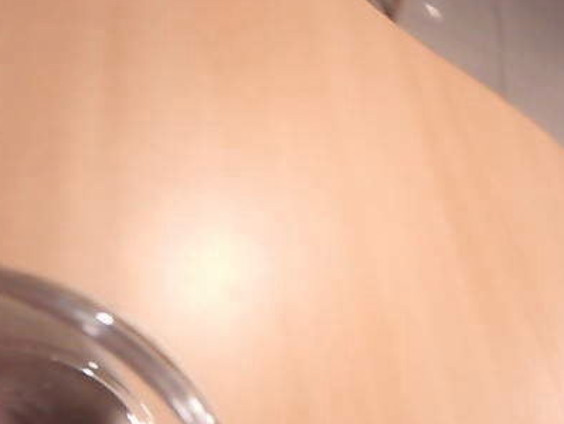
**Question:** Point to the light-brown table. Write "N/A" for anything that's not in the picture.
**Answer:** (423,260)

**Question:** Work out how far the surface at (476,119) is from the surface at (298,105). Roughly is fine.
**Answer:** approx. 186 mm

